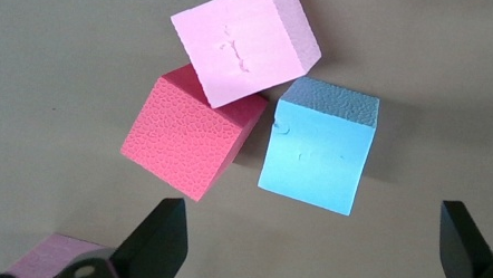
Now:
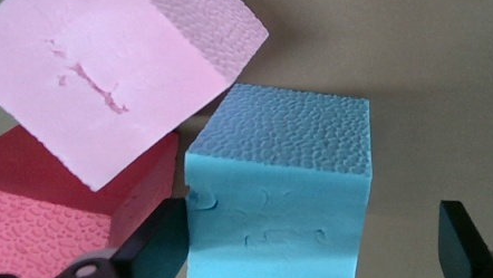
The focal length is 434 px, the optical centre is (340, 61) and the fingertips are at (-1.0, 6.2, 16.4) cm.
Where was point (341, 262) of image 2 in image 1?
[350, 179]
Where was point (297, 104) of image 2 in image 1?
[337, 92]
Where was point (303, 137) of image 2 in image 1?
[340, 106]
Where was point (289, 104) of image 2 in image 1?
[332, 91]
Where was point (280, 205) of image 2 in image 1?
[323, 138]
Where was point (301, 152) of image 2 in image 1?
[339, 112]
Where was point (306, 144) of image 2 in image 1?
[341, 109]
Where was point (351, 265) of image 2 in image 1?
[355, 181]
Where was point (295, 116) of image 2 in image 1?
[335, 97]
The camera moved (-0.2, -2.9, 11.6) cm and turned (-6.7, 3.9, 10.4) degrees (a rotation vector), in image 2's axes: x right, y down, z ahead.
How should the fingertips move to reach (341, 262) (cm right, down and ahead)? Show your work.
In image 1: (350, 179)
Lens distortion: small
With the camera's turn undone = (350, 179) rotated by (6.7, -3.9, -10.4) degrees = (337, 125)
Shift in y = 125 - 262 = -137 px
Pixels from centre = 125 - 61 = 64 px
Depth = (focal length · move down - pixels from centre · move ahead) / shift = (434 · (-2.9) - 64 · 11.6) / (-137) = (-1258.6 - 742.4) / (-137) = -2001 / (-137) = 14.6 cm
Right of the camera = (x - centre x) · depth / focal length = (341 - 340) · 14.6 / 434 = 0.0 cm
Down from the camera = (y - centre y) · depth / focal length = (262 - 61) · 14.6 / 434 = 6.8 cm
Offset = (right, down, depth) - fingertips = (0.0, 6.8, 14.6) - (-1.0, 6.2, 16.4) = (1.0, 0.6, -1.8) cm
Would the fingertips close on that exact spot? yes
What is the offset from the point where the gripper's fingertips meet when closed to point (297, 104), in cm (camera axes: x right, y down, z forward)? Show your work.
In image 1: (337, 92)
Lens distortion: small
With the camera's turn undone = (337, 92) rotated by (6.7, -3.9, -10.4) degrees = (309, 44)
Shift in y = 44 - 104 = -60 px
Pixels from centre = 44 - 61 = -17 px
Depth = (focal length · move down - pixels from centre · move ahead) / shift = (434 · (-2.9) - (-17) · 11.6) / (-60) = (-1258.6 - (-197.2)) / (-60) = -1061.4 / (-60) = 17.7 cm
Right of the camera = (x - centre x) · depth / focal length = (297 - 340) · 17.7 / 434 = -1.8 cm
Down from the camera = (y - centre y) · depth / focal length = (104 - 61) · 17.7 / 434 = 1.8 cm
Offset = (right, down, depth) - fingertips = (-1.8, 1.8, 17.7) - (-1.0, 6.2, 16.4) = (-0.8, -4.4, 1.3) cm
Would the fingertips close on that exact spot? no
